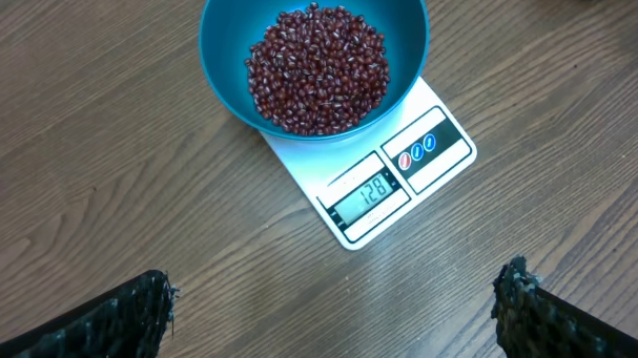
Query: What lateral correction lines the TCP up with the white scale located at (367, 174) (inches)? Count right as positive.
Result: 1.1
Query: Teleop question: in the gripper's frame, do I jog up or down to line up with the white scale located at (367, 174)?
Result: down
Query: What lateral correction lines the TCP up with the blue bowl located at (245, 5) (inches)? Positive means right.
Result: -3.0
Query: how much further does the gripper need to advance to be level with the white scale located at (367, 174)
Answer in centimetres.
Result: 20.3
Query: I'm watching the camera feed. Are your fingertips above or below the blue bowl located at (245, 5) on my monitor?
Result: below
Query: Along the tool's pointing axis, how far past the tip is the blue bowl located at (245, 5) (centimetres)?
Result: 24.4
